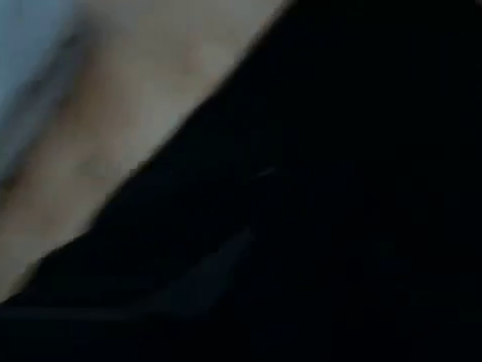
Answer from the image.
(1) The black garment seen at (356, 220) is on the left or the right of the end effector? Reply in plain English.
Solution: In the photo, the black garment seen at (356, 220) is found to the right of the gripper.
(2) How deep is the black garment seen at (356, 220) relative to the fingertips, in the gripper's pointing direction? Reply in plain English.
Solution: Depth-wise, along the approach, the black garment seen at (356, 220) lies in front of the fingers by 4.8 cm.
